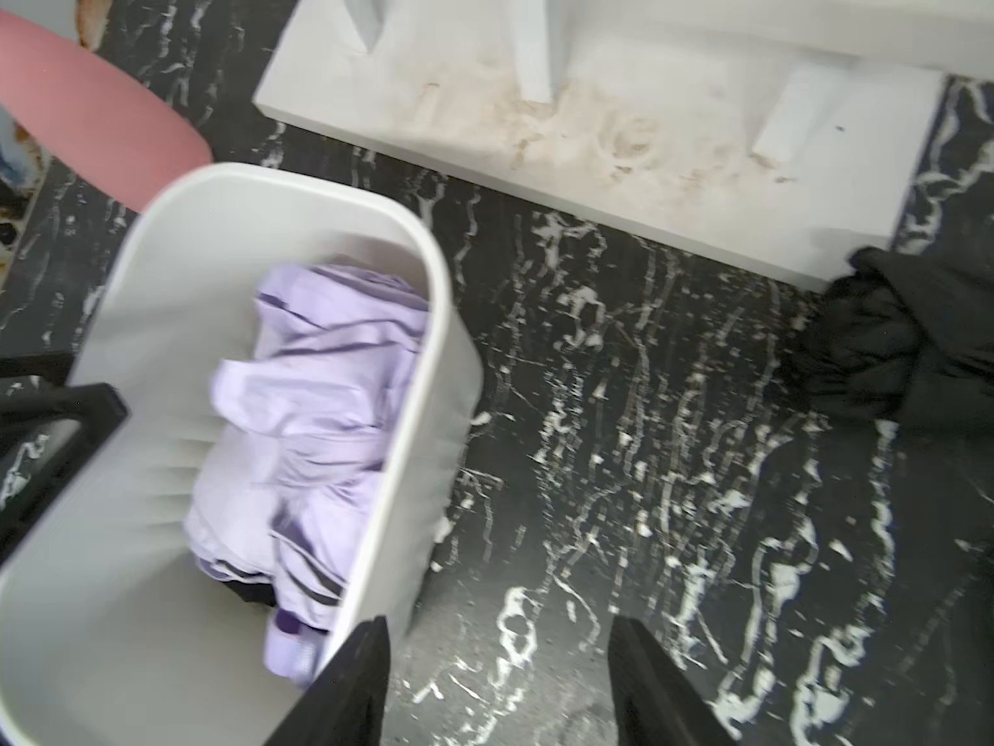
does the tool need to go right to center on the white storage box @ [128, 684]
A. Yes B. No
B. No
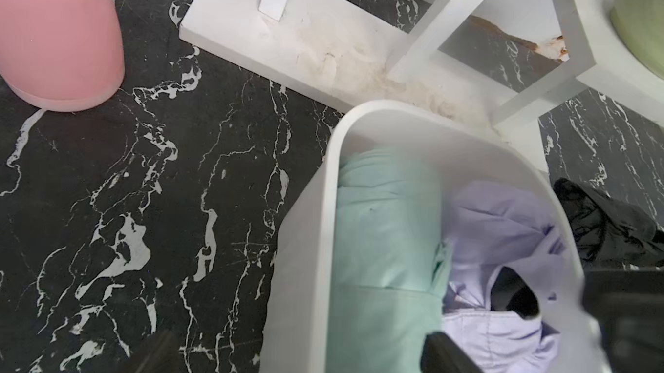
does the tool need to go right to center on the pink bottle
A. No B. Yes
A. No
